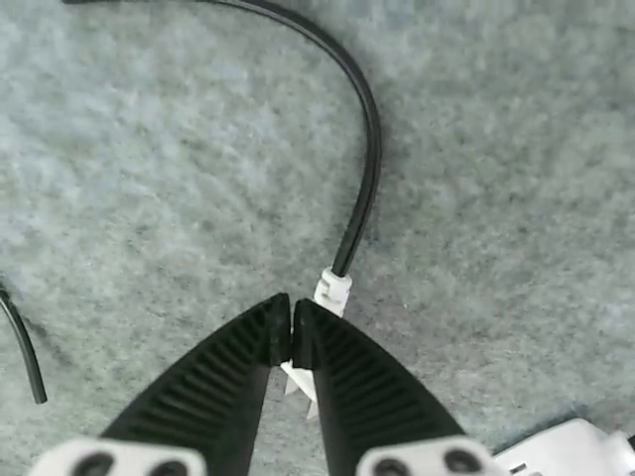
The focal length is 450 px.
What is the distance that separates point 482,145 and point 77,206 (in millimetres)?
117

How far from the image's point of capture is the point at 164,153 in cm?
12.3

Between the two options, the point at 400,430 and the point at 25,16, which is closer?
the point at 400,430

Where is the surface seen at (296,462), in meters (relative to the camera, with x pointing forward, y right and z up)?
(0.189, -0.013, -0.094)

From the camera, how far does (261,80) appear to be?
112 millimetres

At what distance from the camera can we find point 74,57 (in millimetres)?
113

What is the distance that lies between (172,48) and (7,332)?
0.125 m

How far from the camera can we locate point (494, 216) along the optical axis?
0.411 ft

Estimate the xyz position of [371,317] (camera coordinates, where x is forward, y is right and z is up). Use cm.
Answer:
(14.7, 1.4, -2.6)

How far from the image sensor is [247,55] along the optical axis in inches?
4.29

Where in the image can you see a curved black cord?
[373,150]

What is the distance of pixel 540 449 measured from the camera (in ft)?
0.528

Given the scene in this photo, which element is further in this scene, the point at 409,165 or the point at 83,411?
the point at 83,411

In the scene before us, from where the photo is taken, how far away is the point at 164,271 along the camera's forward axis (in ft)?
0.471

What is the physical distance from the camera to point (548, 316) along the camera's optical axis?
141 mm

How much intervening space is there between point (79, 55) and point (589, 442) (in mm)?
193

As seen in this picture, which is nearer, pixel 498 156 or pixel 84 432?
pixel 498 156
